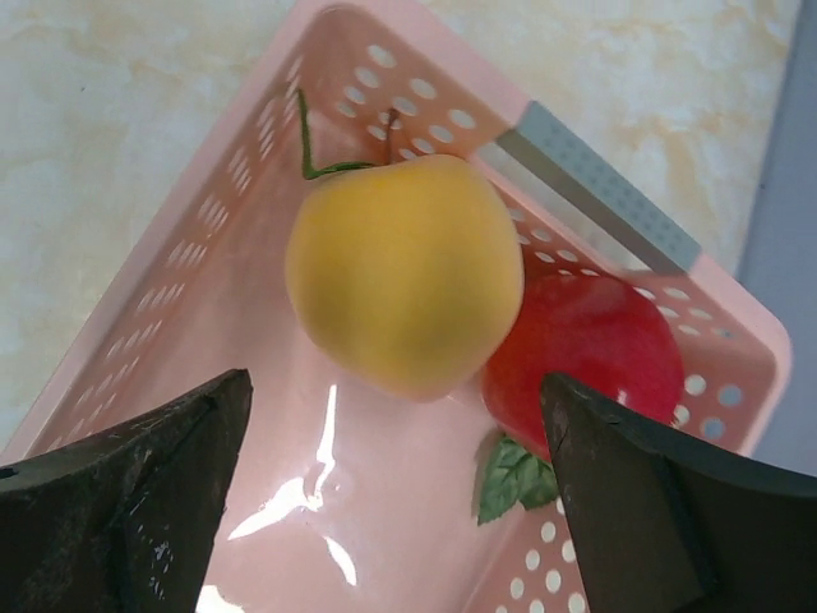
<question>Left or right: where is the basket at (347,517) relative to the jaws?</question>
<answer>Left!</answer>
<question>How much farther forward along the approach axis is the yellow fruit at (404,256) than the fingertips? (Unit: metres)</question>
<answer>Still 0.023 m.</answer>
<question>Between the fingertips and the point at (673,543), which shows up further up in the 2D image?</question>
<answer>The fingertips are further up in the 2D image.</answer>
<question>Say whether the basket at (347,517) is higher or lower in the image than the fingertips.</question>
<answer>In the image, the basket at (347,517) appears lower than the fingertips.</answer>
